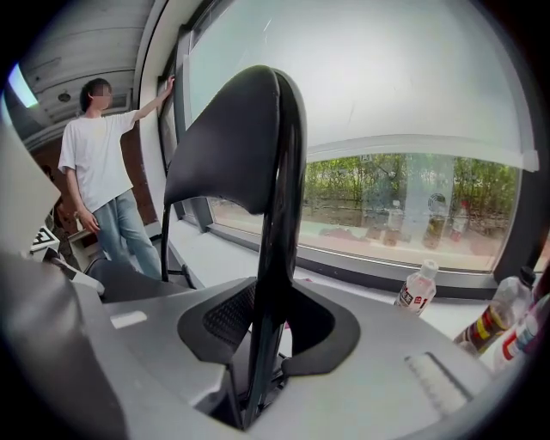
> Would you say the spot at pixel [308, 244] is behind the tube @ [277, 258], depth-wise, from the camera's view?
yep
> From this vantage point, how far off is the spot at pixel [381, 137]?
roughly 23.9 centimetres
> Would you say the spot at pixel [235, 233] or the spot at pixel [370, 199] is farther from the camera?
the spot at pixel [235, 233]
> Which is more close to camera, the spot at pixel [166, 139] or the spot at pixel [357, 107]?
the spot at pixel [357, 107]
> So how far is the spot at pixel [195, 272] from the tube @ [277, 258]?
roughly 60.4 centimetres
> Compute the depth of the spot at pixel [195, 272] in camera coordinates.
roughly 51.1 centimetres
